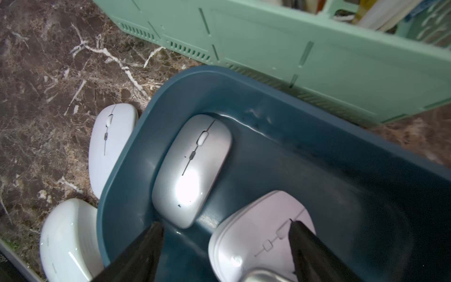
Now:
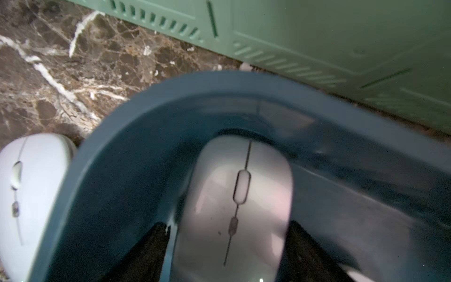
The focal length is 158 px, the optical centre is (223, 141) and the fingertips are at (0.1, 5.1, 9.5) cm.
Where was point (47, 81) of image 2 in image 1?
[129, 79]
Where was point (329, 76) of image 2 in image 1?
[273, 81]
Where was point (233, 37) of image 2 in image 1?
[225, 60]
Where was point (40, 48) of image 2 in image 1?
[130, 63]
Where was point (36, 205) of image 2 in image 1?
[116, 135]
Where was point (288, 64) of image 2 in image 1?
[253, 75]
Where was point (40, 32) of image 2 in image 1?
[131, 55]
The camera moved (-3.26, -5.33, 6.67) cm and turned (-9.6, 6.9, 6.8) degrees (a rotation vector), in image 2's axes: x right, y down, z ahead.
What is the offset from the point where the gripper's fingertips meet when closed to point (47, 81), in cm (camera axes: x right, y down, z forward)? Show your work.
Match in image 1: (129, 79)
Lens distortion: small, but non-square pixels can throw off triangulation
Depth by eye ≈ 11.5 cm
Right of the camera ≈ -12.9 cm
Down from the camera ≈ -4.1 cm
Offset = (right, down, depth) - fingertips = (-12.9, -4.1, 11.5) - (0.1, 5.1, 9.5) = (-13.0, -9.2, 2.0) cm
Would closing now pinch that exact spot? no
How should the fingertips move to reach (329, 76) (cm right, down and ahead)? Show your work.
Match in image 1: (273, 81)
Lens distortion: small
With the camera's turn undone = (273, 81) rotated by (9.6, -6.9, -6.8) degrees = (247, 46)
Shift in x = 247 - 329 = -82 px
Pixels from centre = 247 - 223 = 24 px
Depth = (focal length × move right - pixels from centre × move ahead) / shift = (158 × (-3.26) - 24 × 6.67) / (-82) = (-515.08 - 160.08) / (-82) = -675.16 / (-82) = 8.2 cm
Right of the camera ≈ 5.5 cm
Down from the camera ≈ -3.1 cm
Offset = (right, down, depth) - fingertips = (5.5, -3.1, 8.2) - (0.1, 5.1, 9.5) = (5.4, -8.2, -1.3) cm
Would closing now pinch that exact spot? no
